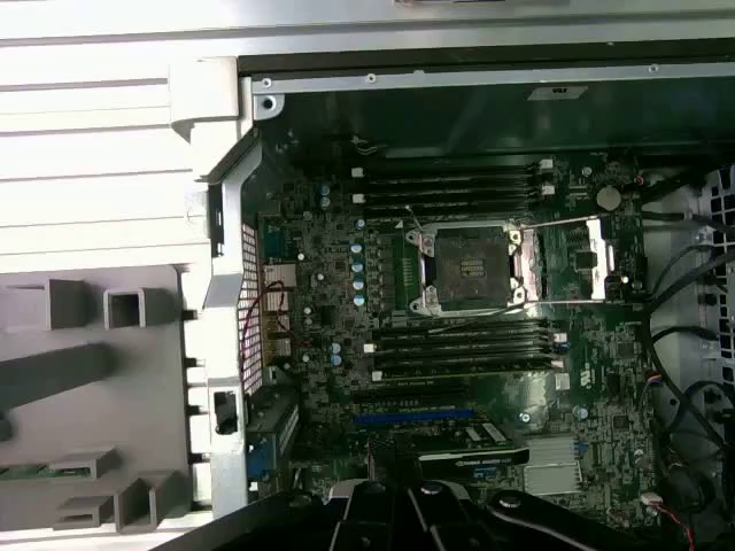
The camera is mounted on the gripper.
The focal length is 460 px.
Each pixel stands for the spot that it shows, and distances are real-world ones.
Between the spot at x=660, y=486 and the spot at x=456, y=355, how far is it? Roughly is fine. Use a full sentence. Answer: The spot at x=456, y=355 and the spot at x=660, y=486 sit about 0.20 meters from each other.
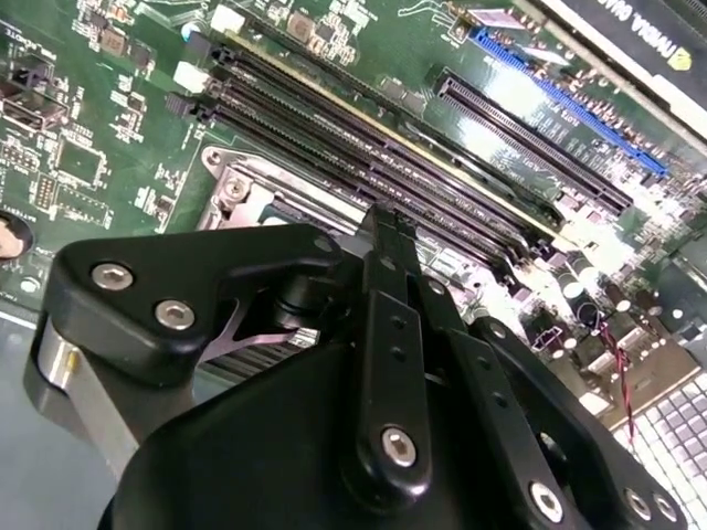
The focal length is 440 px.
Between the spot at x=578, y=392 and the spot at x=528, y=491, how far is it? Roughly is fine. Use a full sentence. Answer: The spot at x=528, y=491 and the spot at x=578, y=392 sit about 0.16 meters from each other.
